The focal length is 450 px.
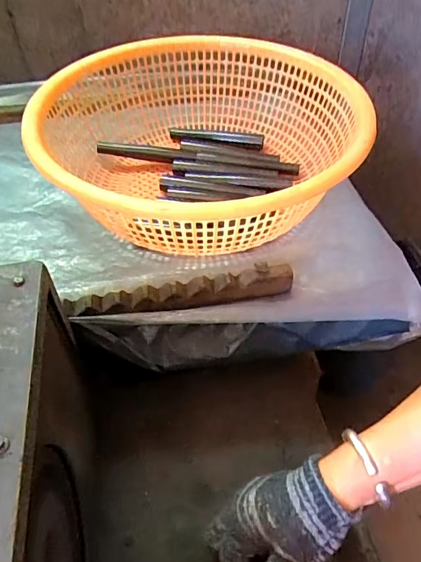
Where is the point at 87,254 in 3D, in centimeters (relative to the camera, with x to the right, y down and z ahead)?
(-15.0, -3.2, 54.7)

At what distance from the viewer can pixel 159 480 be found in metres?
0.480

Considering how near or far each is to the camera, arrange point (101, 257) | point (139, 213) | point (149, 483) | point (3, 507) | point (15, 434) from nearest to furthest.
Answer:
point (3, 507) → point (15, 434) → point (139, 213) → point (149, 483) → point (101, 257)

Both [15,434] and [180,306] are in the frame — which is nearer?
[15,434]

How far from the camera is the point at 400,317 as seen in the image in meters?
0.488

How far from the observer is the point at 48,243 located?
55.9 cm

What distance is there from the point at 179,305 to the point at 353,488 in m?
0.242

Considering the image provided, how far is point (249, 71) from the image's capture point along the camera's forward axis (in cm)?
68.0

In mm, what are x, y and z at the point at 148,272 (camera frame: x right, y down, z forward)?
(-73, -10, 526)

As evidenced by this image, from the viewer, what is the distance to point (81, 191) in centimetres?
43.4

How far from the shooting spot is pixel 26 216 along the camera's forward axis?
1.928ft

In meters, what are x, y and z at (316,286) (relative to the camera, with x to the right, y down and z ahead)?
(0.120, 0.006, 0.508)

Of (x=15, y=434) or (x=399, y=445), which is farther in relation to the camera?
(x=399, y=445)

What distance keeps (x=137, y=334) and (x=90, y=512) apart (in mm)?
180

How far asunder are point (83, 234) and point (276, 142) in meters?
0.323

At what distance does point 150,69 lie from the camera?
66.4 cm

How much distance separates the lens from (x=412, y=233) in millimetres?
1319

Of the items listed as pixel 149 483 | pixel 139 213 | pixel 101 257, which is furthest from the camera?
pixel 101 257

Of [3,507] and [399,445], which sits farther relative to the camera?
[399,445]

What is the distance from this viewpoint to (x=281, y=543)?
0.330m

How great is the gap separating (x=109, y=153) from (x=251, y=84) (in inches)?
9.59

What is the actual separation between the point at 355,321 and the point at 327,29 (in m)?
0.657

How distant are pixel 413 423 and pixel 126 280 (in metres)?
0.327
